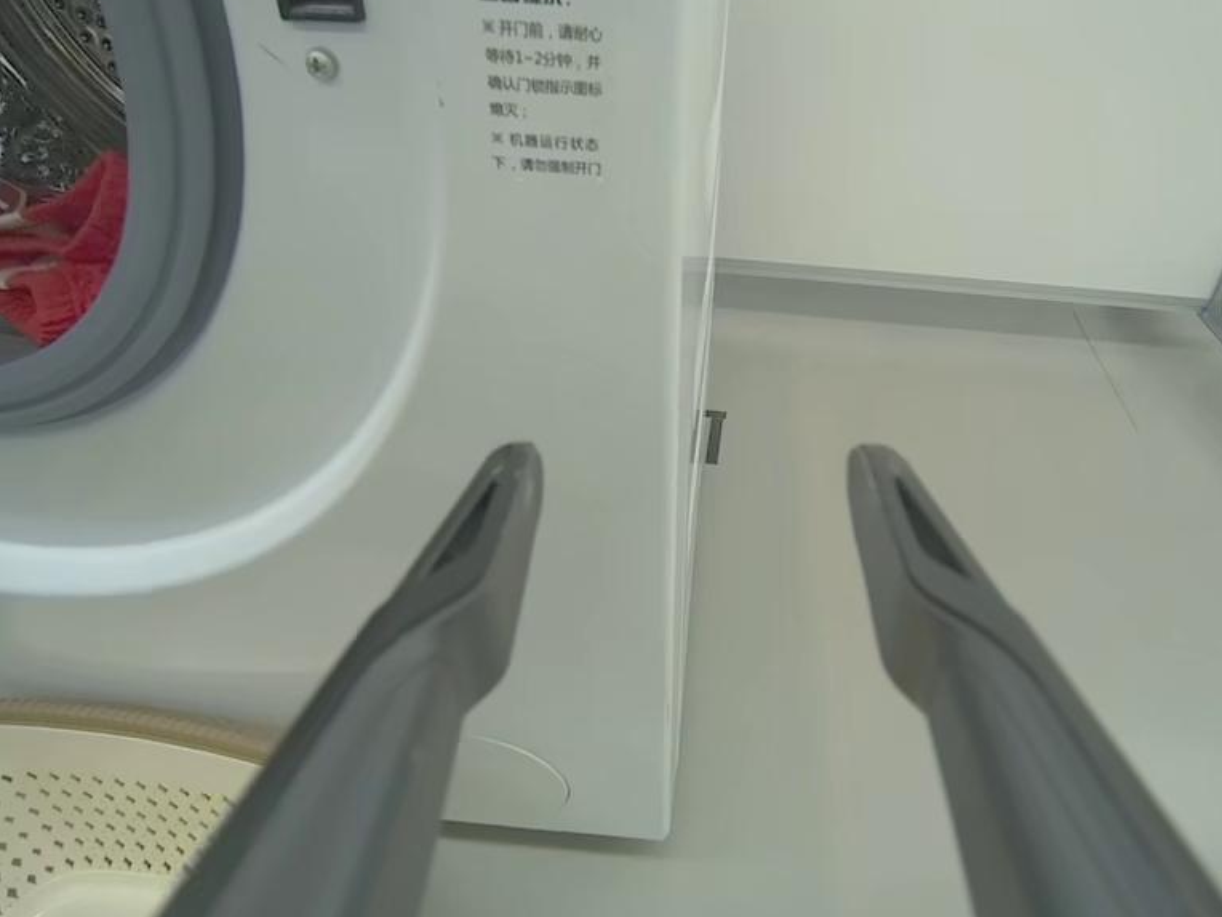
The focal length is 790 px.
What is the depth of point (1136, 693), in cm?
54.9
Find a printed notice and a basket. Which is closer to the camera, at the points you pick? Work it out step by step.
Printed notice: at (546, 42), depth ≈ 17.7 cm
Basket: at (19, 810), depth ≈ 39.2 cm
Depths: 17.7 < 39.2
Closer: printed notice
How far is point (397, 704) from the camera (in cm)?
6.5
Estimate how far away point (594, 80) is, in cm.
18.2
